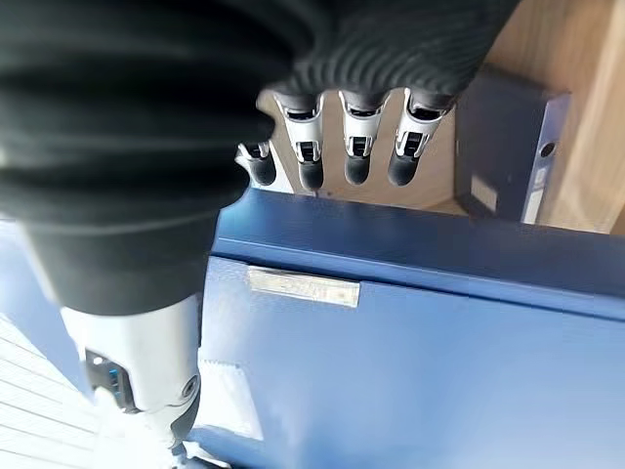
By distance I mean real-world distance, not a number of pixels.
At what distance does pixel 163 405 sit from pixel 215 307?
0.05m

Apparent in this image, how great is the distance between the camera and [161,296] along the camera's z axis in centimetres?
7.8

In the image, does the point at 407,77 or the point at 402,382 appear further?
the point at 402,382

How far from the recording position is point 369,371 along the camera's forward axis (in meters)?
0.14

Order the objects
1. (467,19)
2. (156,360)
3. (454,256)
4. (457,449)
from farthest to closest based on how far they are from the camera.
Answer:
(457,449), (454,256), (156,360), (467,19)

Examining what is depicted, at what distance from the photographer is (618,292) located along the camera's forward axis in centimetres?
9.4

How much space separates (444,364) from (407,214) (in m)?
0.07

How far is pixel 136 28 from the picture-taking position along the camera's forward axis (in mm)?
47

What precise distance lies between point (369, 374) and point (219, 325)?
0.251 ft

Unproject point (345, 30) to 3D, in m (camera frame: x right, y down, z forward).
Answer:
(0.010, -0.047, 0.065)

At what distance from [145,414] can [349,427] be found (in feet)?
0.41

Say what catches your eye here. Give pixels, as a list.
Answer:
- folder [410,332]

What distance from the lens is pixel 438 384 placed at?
13.7 centimetres

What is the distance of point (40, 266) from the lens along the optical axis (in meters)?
0.07

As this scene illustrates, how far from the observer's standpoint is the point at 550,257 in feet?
0.36

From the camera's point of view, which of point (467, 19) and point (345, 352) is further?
point (345, 352)

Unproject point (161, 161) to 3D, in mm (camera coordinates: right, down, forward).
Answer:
(-27, -18, 61)

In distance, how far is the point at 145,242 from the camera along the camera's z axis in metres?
0.07
